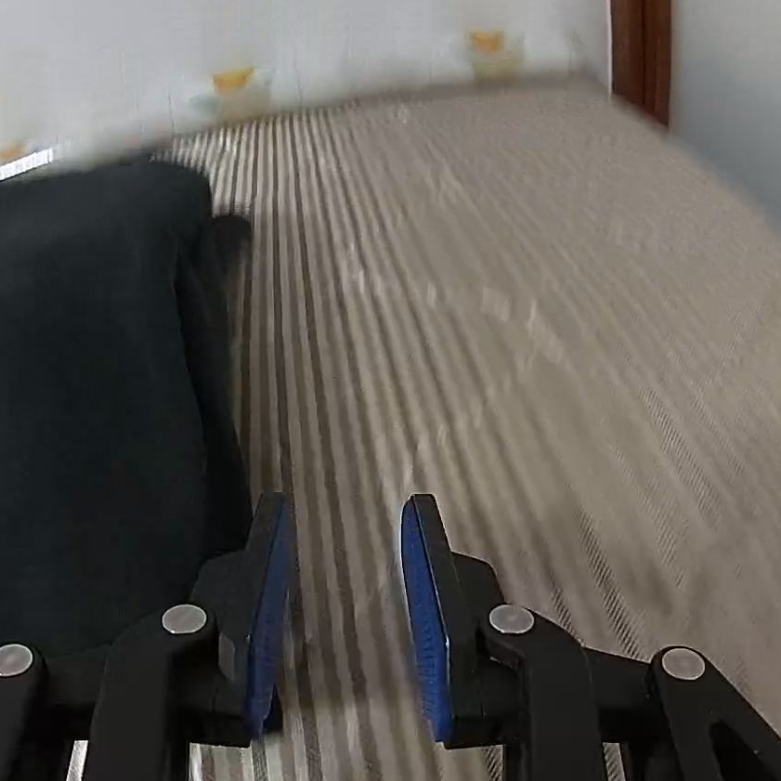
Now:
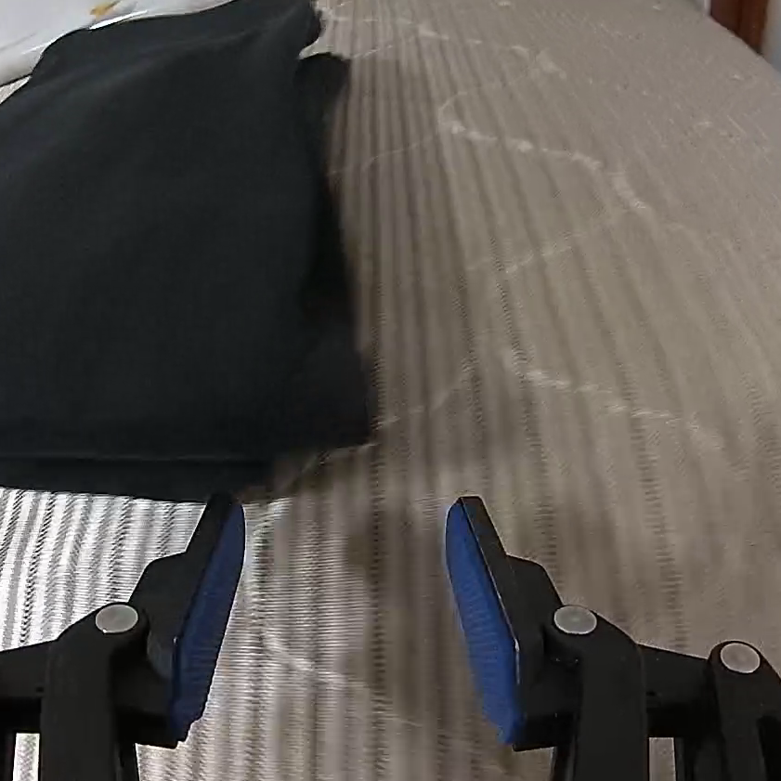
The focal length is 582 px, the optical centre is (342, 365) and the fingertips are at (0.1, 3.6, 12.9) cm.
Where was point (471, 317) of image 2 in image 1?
[386, 507]
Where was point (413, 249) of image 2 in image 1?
[323, 432]
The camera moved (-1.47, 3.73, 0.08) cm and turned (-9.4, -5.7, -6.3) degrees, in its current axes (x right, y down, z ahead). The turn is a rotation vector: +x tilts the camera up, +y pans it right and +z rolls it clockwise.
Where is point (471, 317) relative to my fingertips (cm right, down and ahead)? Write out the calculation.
In image 1: (386, 507)
Lens distortion: small
Corrected for the turn = (386, 507) rotated by (9.4, 5.7, 6.3) degrees = (432, 417)
Parallax in y = 417 - 317 = 100 px
Pixels from centre = 417 - 365 = 52 px
Depth = (focal length * move down - pixels from centre * move ahead) / parallax = (582 * 3.73 - 52 * 0.08) / 100 = (2170.86 - 4.16) / 100 = 2166.7 / 100 = 21.7 cm
Right of the camera = (x - centre x) * depth / focal length = (471 - 342) * 21.7 / 582 = 4.8 cm
Down from the camera = (y - centre y) * depth / focal length = (317 - 365) * 21.7 / 582 = -1.8 cm
From the fingertips = (right, down, depth) - fingertips = (4.8, -1.8, 21.7) - (0.1, 3.6, 12.9) = (4.7, -5.4, 8.8) cm
Between the fingers? no
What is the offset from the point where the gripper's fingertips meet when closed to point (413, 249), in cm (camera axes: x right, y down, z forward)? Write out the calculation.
In image 1: (323, 432)
Lens distortion: small
Corrected for the turn = (323, 432) rotated by (9.4, 5.7, 6.3) degrees = (379, 337)
Parallax in y = 337 - 249 = 88 px
Pixels from centre = 337 - 365 = -28 px
Depth = (focal length * move down - pixels from centre * move ahead) / parallax = (582 * 3.73 - (-28) * 0.08) / 88 = (2170.86 - (-2.24)) / 88 = 2173.1 / 88 = 24.7 cm
Right of the camera = (x - centre x) * depth / focal length = (413 - 342) * 24.7 / 582 = 3.0 cm
Down from the camera = (y - centre y) * depth / focal length = (249 - 365) * 24.7 / 582 = -4.9 cm
From the fingertips = (right, down, depth) - fingertips = (3.0, -4.9, 24.7) - (0.1, 3.6, 12.9) = (2.9, -8.5, 11.8) cm
Between the fingers? no
